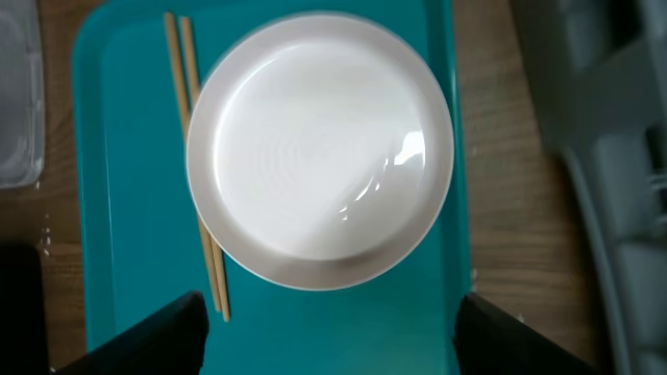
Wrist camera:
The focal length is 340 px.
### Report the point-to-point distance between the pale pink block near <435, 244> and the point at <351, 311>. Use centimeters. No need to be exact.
Pale pink block not visible

